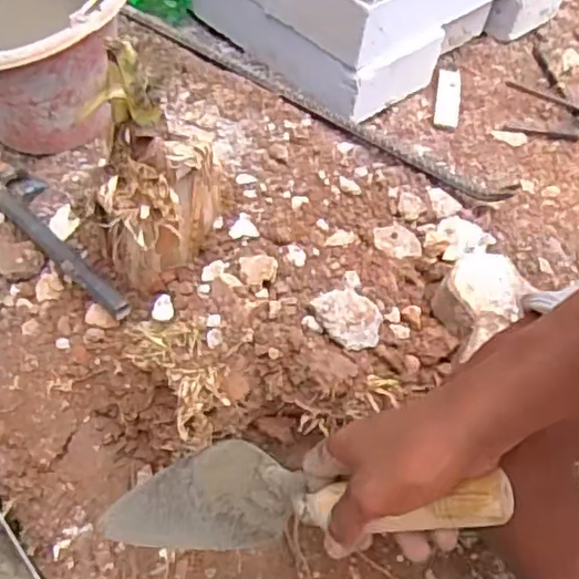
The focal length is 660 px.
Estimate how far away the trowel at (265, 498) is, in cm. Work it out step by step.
Edge pixels: (105, 511), (514, 511)
True size ≈ 29.4 cm
Size in the image = 514 - 105 = 409 px
Distance from the camera = focal length · true size / size in the image = 660 · 29.4 / 409 = 47.4 cm
